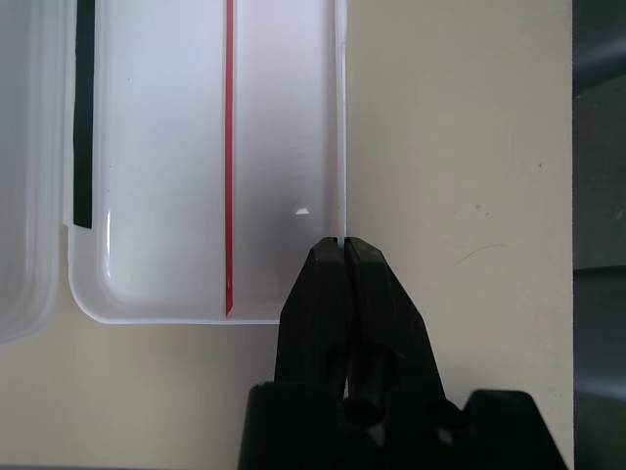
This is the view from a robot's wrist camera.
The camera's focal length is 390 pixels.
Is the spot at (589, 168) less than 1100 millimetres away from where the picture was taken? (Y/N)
Y
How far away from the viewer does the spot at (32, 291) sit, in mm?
133
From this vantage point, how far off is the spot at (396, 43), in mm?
140
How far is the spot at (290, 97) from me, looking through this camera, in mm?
139
